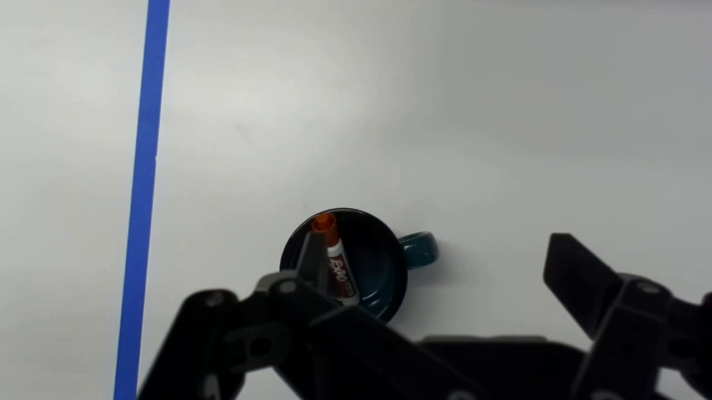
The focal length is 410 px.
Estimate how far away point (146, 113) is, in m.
0.431
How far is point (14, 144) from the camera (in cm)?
43.7
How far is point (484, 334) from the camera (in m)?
0.401
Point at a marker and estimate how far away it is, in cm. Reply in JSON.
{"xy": [325, 221], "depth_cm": 30.5}
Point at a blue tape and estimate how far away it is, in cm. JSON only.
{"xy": [157, 20], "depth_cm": 43.5}
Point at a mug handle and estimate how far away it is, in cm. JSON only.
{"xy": [419, 243], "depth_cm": 33.6}
